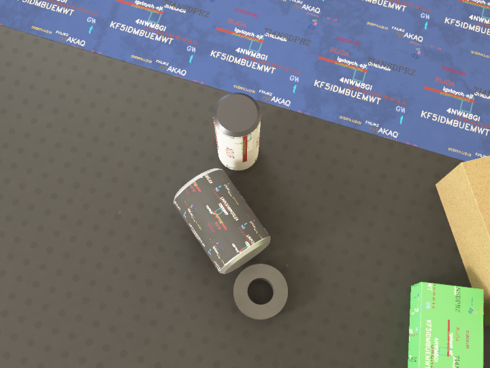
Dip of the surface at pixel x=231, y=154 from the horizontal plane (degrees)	90
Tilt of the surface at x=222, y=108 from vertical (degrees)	90
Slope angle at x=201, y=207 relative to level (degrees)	23
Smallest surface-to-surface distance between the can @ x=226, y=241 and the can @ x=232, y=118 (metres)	0.015
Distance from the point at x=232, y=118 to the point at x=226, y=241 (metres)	0.141
